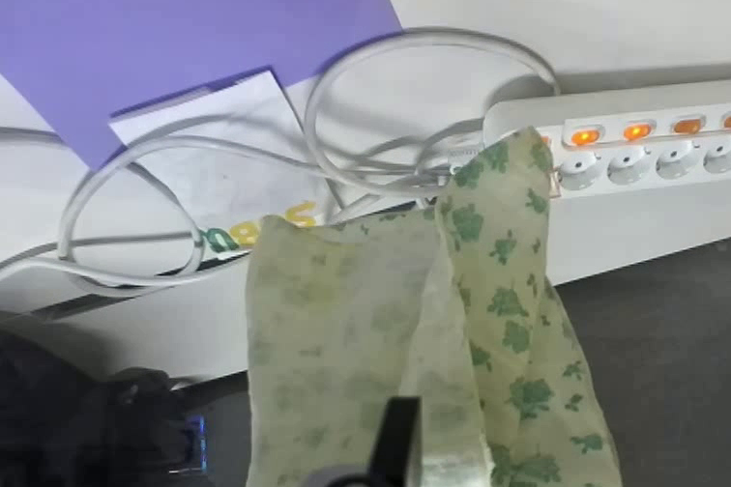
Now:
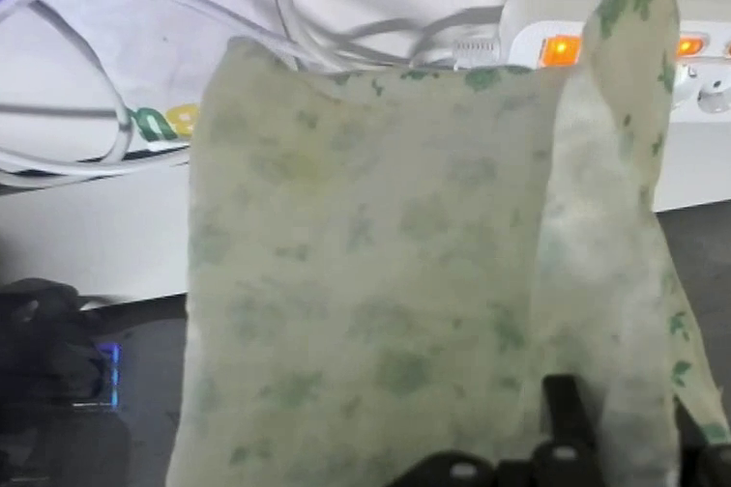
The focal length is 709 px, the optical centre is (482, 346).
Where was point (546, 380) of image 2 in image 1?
moved
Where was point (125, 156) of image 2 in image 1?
[200, 265]
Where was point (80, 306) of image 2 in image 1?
[171, 387]
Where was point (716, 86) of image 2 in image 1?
[673, 155]
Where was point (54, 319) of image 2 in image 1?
[151, 399]
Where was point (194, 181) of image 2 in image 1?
[249, 312]
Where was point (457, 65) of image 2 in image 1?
[454, 166]
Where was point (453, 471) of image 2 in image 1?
on the gripper
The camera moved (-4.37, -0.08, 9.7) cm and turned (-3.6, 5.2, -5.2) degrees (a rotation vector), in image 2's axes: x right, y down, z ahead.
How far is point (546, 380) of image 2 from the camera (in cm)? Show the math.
Same point in image 1: it moved, so can't triangulate
Depth by eye ~ 16.3 cm
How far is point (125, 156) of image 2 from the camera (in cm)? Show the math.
Same point in image 1: (200, 265)
Lens distortion: small
With the camera's turn undone = (200, 265) rotated by (3.6, -5.2, 5.2) degrees = (130, 185)
Disparity in y = 185 - 156 = 29 px
Pixels from centre = 185 - 346 = -161 px
Depth = (focal length * move down - pixels from centre * move ahead) / disparity = (709 * (-0.08) - (-161) * 9.7) / 29 = (-56.72 - (-1561.7)) / 29 = 1504.98 / 29 = 51.9 cm
